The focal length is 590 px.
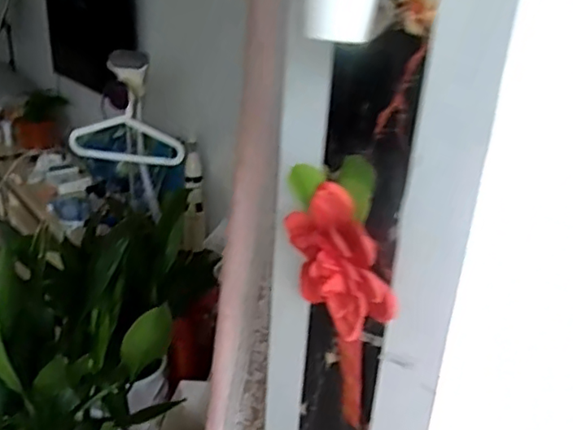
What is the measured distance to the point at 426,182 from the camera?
0.483 metres

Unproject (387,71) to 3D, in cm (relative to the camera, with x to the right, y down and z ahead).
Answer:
(8.4, -12.0, 50.0)

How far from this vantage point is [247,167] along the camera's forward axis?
0.854m

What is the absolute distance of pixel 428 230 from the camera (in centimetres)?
49.2

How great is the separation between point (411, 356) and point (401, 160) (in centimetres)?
18.0

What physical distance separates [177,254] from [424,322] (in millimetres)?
1309

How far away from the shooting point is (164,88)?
8.088 ft

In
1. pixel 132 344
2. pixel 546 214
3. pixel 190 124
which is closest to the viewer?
pixel 546 214

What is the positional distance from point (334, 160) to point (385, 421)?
0.267 meters

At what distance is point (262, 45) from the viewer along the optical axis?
0.764 m

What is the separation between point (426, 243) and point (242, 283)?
45.4 cm

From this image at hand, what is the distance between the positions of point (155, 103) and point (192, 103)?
16.2cm

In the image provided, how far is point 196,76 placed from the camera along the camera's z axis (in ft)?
7.843

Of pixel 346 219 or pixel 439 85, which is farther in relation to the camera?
pixel 346 219

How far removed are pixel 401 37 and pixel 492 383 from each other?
2.326ft

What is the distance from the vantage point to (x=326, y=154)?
591mm

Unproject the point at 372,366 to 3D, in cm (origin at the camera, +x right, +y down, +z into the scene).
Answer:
(8.7, 15.4, 59.0)

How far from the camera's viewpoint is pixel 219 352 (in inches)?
37.53

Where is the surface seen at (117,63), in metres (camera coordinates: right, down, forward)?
(-0.498, -0.446, 1.759)

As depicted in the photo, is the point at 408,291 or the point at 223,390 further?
the point at 223,390

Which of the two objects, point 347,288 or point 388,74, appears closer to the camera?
point 388,74

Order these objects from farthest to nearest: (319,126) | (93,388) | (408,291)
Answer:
(93,388), (319,126), (408,291)

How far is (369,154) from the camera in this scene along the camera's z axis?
0.536m
